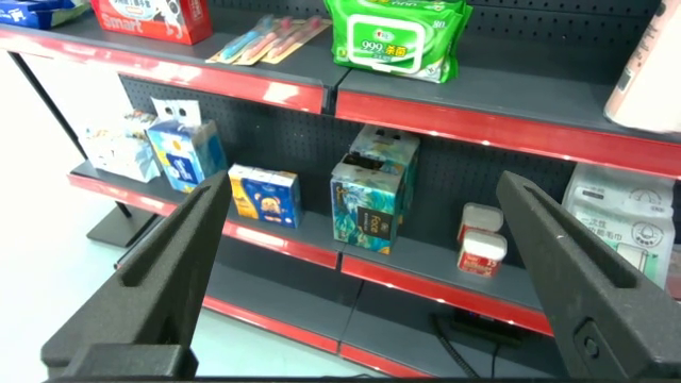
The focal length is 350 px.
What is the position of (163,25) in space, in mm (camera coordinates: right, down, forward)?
(-322, -313, 630)

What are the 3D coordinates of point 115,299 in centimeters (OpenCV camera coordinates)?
(-4.9, 2.2, 7.6)

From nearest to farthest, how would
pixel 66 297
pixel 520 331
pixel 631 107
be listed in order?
pixel 631 107 < pixel 520 331 < pixel 66 297

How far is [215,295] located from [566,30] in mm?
1090

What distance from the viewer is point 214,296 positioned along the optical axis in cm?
108.1

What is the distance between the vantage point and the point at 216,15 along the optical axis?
2.474ft

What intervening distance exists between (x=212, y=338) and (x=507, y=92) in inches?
41.95

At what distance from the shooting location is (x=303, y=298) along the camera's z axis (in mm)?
1081

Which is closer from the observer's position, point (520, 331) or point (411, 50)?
point (411, 50)

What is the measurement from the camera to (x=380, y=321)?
1032 millimetres

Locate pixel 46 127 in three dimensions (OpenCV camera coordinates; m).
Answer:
(-1.645, -0.396, 1.939)

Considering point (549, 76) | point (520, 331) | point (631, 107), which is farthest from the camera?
point (520, 331)

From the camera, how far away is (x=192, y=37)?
2.059 feet

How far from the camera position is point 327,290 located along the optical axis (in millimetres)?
1101

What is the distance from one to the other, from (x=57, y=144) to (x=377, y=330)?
1.956 m

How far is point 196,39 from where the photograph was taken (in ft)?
2.095

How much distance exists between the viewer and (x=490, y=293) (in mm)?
706

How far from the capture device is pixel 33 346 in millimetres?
1094

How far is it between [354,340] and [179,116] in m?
0.746

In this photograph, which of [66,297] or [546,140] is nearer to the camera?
[546,140]

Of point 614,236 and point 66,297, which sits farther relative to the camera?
point 66,297

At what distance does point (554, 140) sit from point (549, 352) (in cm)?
80.3

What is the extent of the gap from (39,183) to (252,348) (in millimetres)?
1408
